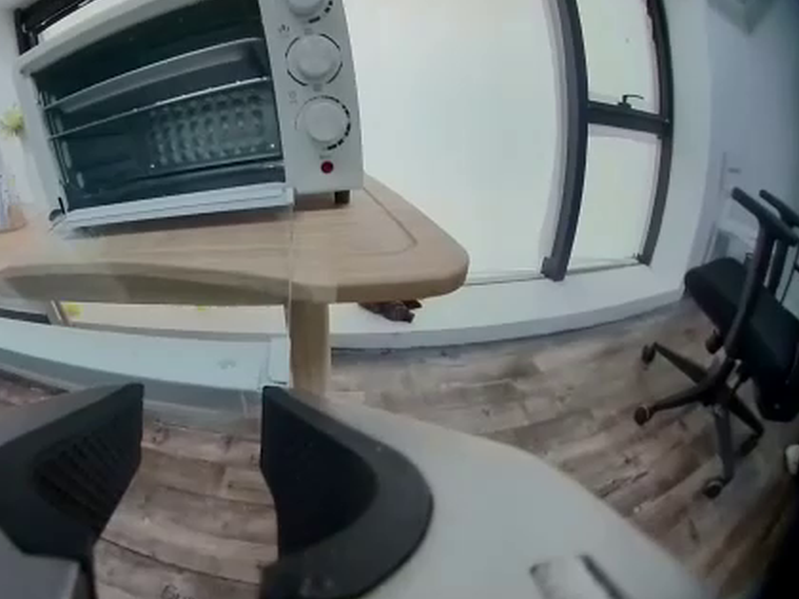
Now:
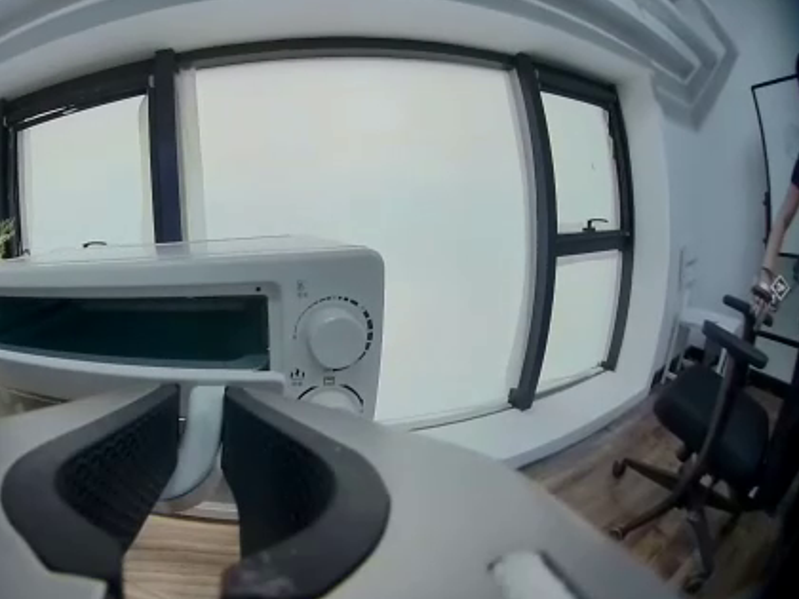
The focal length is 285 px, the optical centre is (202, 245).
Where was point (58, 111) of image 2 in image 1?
[73, 5]
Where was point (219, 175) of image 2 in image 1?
hidden
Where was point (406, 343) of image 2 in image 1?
[435, 195]
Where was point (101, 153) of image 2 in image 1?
hidden
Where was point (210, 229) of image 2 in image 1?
hidden
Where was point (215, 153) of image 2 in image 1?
hidden
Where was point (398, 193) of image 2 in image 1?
[419, 42]
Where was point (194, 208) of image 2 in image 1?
hidden
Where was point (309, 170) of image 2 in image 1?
hidden
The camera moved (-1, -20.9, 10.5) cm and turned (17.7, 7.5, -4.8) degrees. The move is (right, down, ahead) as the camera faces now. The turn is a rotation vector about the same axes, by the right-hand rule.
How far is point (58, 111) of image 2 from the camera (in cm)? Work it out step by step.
In image 1: (73, 5)
Lens distortion: too large to triangulate
Depth by eye ≈ 120.4 cm
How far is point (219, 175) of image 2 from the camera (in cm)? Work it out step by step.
In image 1: hidden, so can't triangulate
Depth by eye ≈ 112.8 cm
